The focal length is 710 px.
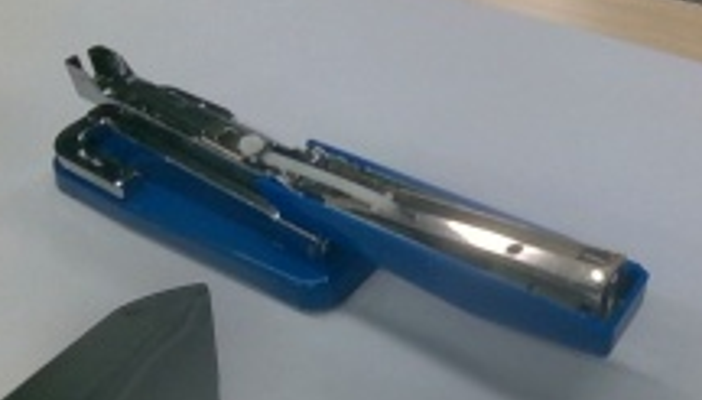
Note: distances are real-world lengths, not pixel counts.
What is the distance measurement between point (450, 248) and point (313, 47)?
187mm

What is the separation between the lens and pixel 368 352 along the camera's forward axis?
7.83 inches

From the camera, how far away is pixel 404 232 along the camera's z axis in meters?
0.188

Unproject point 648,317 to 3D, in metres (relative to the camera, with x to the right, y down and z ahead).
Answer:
(0.087, 0.034, 0.195)

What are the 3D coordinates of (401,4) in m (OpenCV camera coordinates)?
(0.027, -0.098, 0.366)

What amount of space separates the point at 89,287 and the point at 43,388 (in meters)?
0.171

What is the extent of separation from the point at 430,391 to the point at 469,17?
0.218m

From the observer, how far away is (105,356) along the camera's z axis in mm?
78

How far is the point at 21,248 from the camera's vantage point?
0.835 ft

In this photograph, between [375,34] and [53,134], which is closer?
[53,134]

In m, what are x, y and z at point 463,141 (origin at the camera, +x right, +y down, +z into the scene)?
(0.044, -0.022, 0.273)

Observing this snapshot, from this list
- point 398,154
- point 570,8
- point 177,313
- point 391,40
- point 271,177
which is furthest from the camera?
point 570,8

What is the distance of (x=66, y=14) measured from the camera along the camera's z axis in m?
0.395

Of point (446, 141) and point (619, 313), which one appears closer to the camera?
point (619, 313)

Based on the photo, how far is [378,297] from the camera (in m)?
0.215

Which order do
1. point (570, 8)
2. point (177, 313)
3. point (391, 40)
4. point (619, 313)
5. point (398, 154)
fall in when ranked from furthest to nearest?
1. point (570, 8)
2. point (391, 40)
3. point (398, 154)
4. point (619, 313)
5. point (177, 313)

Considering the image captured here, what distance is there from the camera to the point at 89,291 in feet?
0.766

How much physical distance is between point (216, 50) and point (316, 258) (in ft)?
0.552

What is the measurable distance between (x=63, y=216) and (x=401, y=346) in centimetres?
13.6

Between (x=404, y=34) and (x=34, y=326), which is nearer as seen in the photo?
(x=34, y=326)

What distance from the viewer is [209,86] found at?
0.323 meters

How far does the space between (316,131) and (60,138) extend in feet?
0.300

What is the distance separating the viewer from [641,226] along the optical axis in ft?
0.738
